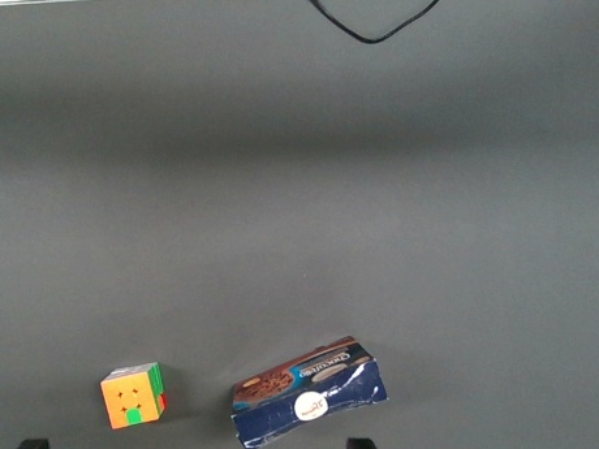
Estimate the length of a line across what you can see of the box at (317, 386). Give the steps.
Real span ≈ 15.6 cm
Edge pixels: (233, 419), (377, 363)
Apparent span = √((377 − 233)² + (419 − 363)²) = 155 px
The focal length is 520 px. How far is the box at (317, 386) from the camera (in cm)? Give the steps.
Depth = focal length × real span ÷ apparent span = 520 × 15.6 ÷ 155 = 52.3 cm
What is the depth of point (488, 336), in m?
0.629
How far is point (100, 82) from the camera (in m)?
0.623
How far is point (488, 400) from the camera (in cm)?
63.3
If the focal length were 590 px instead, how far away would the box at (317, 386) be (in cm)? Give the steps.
Depth = focal length × real span ÷ apparent span = 590 × 15.6 ÷ 155 = 59.4 cm
